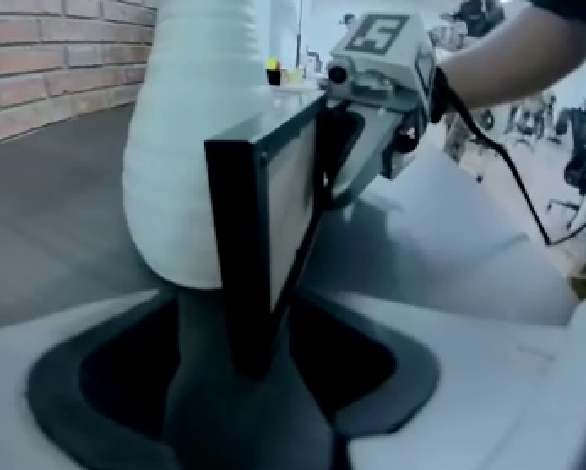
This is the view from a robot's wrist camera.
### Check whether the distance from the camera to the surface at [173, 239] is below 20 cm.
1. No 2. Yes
2.

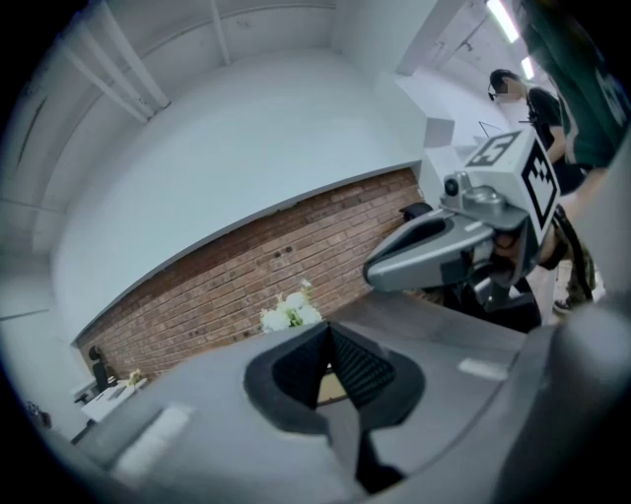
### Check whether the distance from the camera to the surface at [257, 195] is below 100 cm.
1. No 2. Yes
2.

